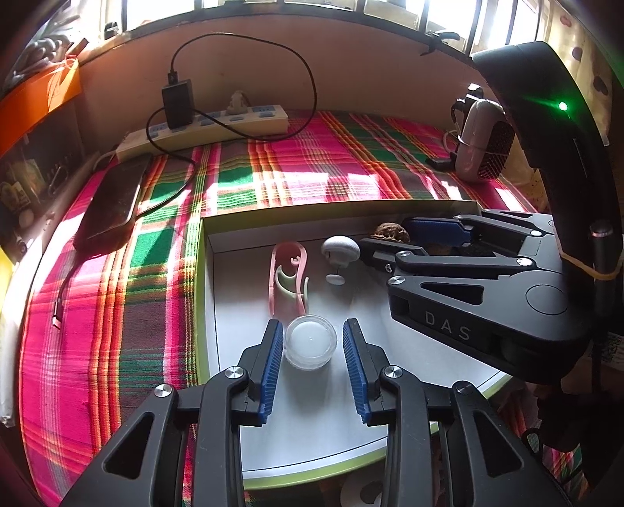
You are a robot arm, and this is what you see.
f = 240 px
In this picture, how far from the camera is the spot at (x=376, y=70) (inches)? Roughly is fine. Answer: 13 inches
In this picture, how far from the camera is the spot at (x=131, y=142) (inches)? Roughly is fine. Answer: 9 inches
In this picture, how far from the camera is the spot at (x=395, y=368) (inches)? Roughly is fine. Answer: 3 inches
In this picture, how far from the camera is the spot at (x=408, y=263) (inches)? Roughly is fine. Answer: 4 inches
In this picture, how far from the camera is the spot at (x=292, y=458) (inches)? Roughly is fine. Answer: 4 inches
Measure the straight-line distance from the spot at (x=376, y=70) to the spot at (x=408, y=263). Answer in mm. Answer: 444 millimeters
